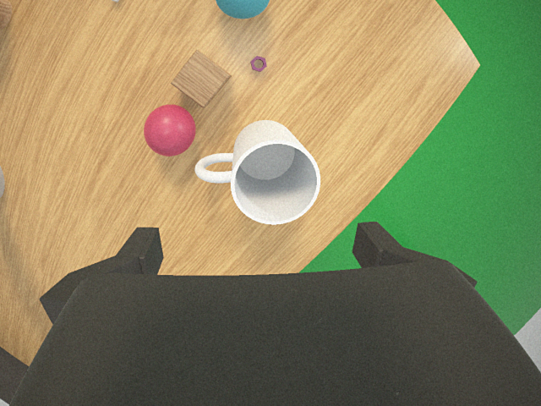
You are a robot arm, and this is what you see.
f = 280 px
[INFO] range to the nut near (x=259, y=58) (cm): 27.6
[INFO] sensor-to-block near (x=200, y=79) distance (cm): 24.8
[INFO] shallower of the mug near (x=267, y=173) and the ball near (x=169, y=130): ball
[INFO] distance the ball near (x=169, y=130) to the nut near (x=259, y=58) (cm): 12.4
